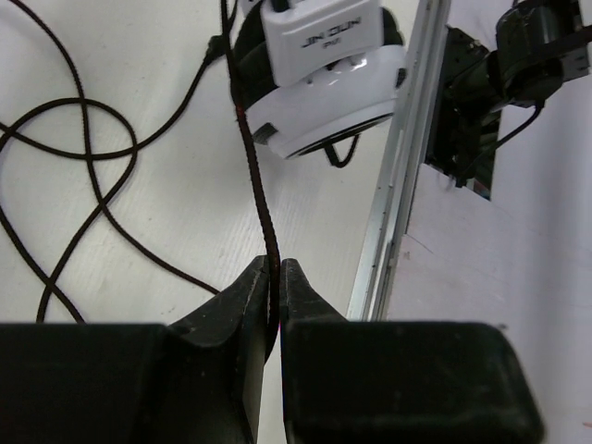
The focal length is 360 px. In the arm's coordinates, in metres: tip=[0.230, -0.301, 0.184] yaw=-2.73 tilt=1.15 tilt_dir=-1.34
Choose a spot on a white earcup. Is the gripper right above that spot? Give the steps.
White earcup: at (319, 83)
Where the gripper would land: (206, 287)
Gap right in the picture ~ 0.017 m
Gap up in the picture ~ 0.084 m
Picture right, in the arm's axes = (cos(yaw), sin(yaw)) = (cos(-2.73), sin(-2.73)) = (-0.916, -0.400)
Picture up, in the arm's axes = (-sin(yaw), cos(yaw)) = (0.400, -0.916)
Move = gap right * picture right + gap up * picture up = 0.017 * (-0.916, -0.400) + 0.084 * (0.400, -0.916) = (0.018, -0.084) m
New position = tip + move = (0.230, -0.301) + (0.018, -0.084) = (0.248, -0.385) m
Length of the move = sqrt(0.018**2 + (-0.084)**2) = 0.086 m
Lined up (within 0.02 m)? 0.086 >= 0.02, so no
